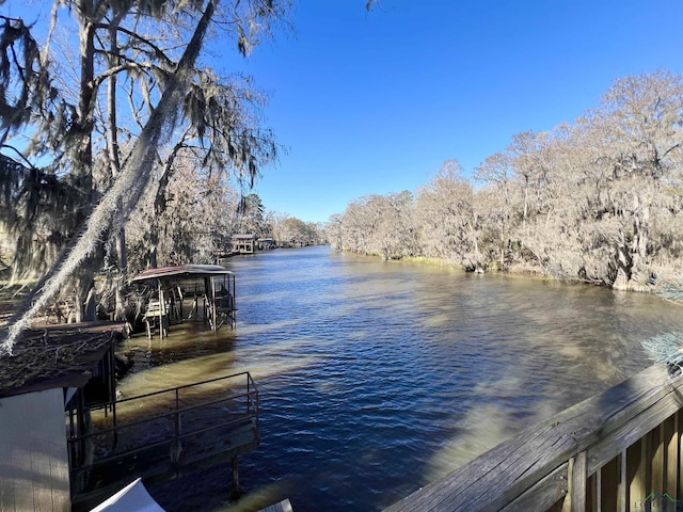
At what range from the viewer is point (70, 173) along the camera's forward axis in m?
7.20

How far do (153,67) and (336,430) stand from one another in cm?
856

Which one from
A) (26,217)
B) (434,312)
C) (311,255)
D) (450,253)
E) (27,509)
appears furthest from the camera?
(311,255)

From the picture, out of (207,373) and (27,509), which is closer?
(27,509)

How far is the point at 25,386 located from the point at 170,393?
581 cm

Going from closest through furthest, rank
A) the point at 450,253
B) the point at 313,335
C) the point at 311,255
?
the point at 313,335, the point at 450,253, the point at 311,255

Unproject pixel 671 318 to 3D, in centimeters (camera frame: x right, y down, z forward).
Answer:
(1387, 262, 1598)

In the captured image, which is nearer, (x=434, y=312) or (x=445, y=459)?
(x=445, y=459)

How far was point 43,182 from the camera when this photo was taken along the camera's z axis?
6.15m

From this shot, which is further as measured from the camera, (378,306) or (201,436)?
(378,306)

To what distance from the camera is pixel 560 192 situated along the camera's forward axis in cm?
2716

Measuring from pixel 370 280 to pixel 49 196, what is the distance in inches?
1132

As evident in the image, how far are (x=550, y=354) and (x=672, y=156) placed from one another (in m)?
16.5

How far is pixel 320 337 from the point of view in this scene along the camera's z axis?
606 inches

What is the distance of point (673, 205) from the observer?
20.7m

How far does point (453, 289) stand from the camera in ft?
87.4

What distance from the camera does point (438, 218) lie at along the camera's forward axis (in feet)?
131

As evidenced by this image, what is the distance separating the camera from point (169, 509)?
5.76 meters

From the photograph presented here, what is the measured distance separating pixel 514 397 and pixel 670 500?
845 cm

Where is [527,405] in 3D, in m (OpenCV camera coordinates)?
(4.39, 3.53, 8.96)

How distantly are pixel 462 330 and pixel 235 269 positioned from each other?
3632 centimetres

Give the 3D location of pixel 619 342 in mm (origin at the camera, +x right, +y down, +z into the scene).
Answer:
(9735, 3046, 13320)

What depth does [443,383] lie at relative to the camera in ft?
34.4
